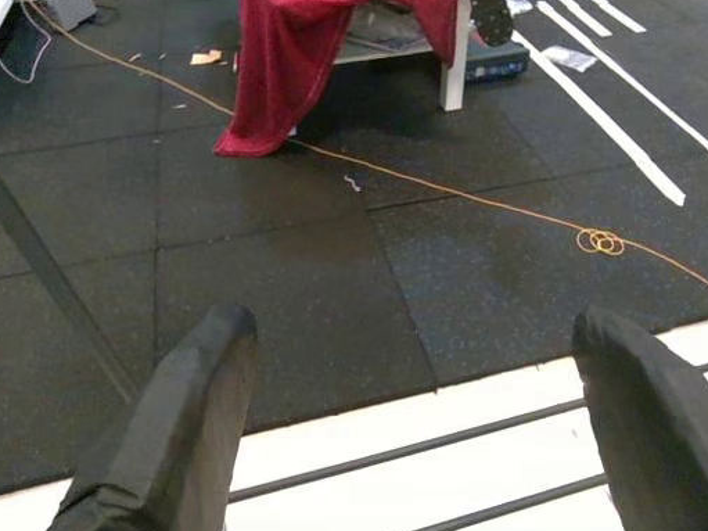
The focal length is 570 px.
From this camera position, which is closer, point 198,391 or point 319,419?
point 198,391

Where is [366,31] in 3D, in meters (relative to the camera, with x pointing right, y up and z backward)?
(0.028, 0.527, -1.269)

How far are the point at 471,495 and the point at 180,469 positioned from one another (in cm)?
81.5

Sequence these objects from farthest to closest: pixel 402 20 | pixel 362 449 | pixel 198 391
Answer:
pixel 402 20 → pixel 362 449 → pixel 198 391

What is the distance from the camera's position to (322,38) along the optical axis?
1071 mm

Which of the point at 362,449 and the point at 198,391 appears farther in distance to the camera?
the point at 362,449

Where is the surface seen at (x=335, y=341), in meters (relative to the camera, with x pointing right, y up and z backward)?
(-0.030, -0.129, -0.957)

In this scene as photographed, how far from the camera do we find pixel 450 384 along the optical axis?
909 mm

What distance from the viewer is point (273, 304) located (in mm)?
1009

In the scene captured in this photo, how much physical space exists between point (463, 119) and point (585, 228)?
427mm

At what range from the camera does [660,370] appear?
77 millimetres

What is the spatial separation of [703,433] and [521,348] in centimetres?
91.6

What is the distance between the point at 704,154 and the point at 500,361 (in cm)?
80.7

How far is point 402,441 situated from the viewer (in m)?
0.853

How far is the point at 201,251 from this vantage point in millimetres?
1095

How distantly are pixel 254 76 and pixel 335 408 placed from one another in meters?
0.700

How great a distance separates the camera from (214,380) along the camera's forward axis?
7.8 cm

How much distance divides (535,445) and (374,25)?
3.084 ft

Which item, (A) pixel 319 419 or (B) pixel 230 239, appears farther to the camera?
(B) pixel 230 239

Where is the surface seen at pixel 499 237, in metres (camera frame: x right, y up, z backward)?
(0.288, 0.054, -1.114)

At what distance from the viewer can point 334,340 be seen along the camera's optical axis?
959 millimetres

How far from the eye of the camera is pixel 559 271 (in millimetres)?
1058

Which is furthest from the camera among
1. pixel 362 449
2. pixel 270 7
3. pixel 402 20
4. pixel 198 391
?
pixel 402 20
